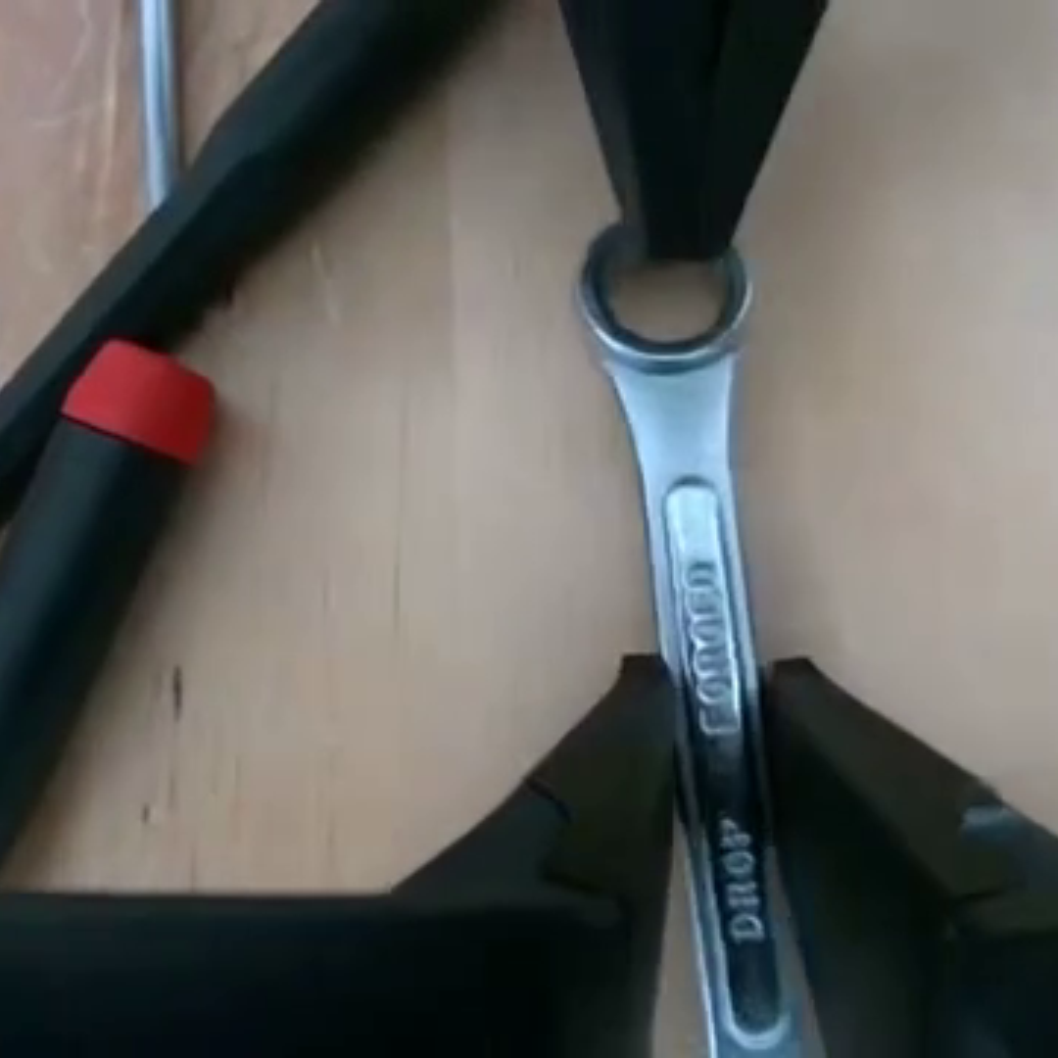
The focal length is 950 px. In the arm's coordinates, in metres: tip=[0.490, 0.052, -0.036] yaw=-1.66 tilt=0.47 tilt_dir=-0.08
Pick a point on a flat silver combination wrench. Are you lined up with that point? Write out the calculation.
Flat silver combination wrench: at (692, 559)
Going straight down, the gripper lands at: (721, 695)
Error right in the image ≈ -0.004 m
Error up in the image ≈ 0.015 m
Image right, in the arm's axes = (cos(yaw), sin(yaw)) = (cos(-1.66), sin(-1.66)) = (-0.089, -0.996)
Image up, in the arm's axes = (-sin(yaw), cos(yaw)) = (0.996, -0.089)
Move = error right × image right + error up × image up = -0.004 × (-0.089, -0.996) + 0.015 × (0.996, -0.089) = (0.015, 0.003) m
New position = tip + move = (0.490, 0.052) + (0.015, 0.003) = (0.505, 0.055) m
Length of the move = √(0.015² + 0.003²) = 0.015 m
Lined up (within 0.02 m)? 0.015 < 0.02, so yes
